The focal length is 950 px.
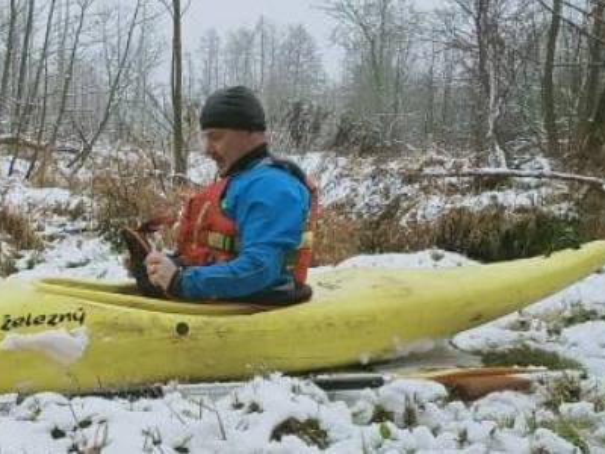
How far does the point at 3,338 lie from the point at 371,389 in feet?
4.30

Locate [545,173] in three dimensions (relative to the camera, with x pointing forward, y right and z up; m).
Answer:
(8.41, 2.03, 0.46)

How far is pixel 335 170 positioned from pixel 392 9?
33928mm

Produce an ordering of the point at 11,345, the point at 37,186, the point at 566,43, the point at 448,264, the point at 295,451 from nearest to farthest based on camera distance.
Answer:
the point at 295,451
the point at 11,345
the point at 448,264
the point at 37,186
the point at 566,43

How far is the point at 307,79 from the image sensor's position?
6342cm

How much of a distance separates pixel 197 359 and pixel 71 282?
69 cm

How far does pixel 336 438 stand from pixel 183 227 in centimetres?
147

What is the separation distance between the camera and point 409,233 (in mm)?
9224

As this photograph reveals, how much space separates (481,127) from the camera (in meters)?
19.5

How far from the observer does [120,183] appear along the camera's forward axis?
9922 mm

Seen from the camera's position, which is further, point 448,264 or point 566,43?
point 566,43

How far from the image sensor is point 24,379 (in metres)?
3.38

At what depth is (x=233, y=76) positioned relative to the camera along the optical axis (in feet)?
231

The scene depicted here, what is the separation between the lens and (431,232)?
9.19 meters

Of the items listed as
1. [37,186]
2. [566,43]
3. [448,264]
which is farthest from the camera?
[566,43]

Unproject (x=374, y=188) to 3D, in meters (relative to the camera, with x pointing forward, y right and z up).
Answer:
(10.02, 0.73, 0.40)

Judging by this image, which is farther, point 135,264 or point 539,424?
point 135,264

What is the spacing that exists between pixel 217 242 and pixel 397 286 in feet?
2.63

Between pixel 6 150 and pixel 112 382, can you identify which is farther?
pixel 6 150

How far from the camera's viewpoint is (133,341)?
3.44 meters

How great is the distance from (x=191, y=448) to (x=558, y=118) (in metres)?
19.6

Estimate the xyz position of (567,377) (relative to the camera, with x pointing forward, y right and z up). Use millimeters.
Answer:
(3434, 905, -520)

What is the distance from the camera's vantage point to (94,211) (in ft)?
32.9
